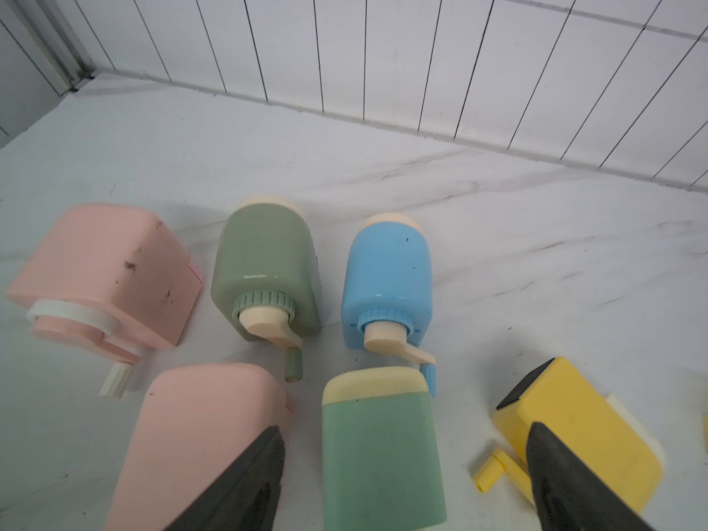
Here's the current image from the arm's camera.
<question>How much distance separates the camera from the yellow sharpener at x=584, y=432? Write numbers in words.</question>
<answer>Sixteen centimetres.</answer>
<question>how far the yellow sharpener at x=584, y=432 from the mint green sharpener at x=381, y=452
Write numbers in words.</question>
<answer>Twelve centimetres.</answer>
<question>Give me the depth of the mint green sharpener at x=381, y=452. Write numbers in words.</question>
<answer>Thirteen centimetres.</answer>
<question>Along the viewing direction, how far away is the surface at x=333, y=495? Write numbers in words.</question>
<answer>Twelve centimetres.</answer>
